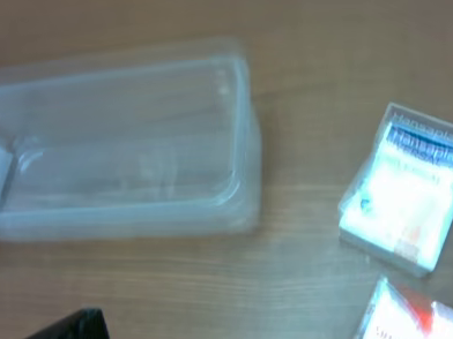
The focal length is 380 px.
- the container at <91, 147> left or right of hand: left
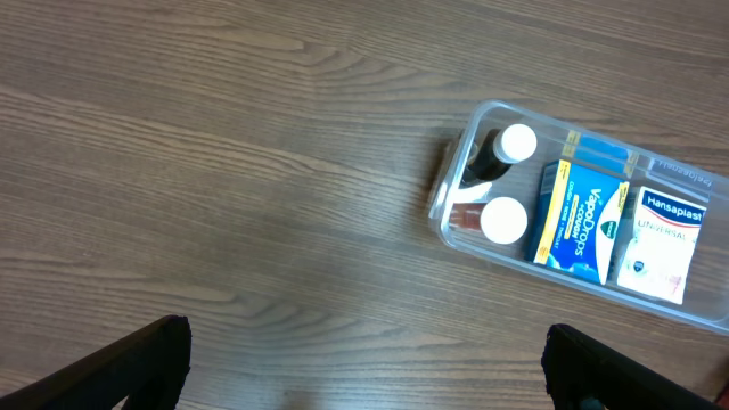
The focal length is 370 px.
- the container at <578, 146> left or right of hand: right
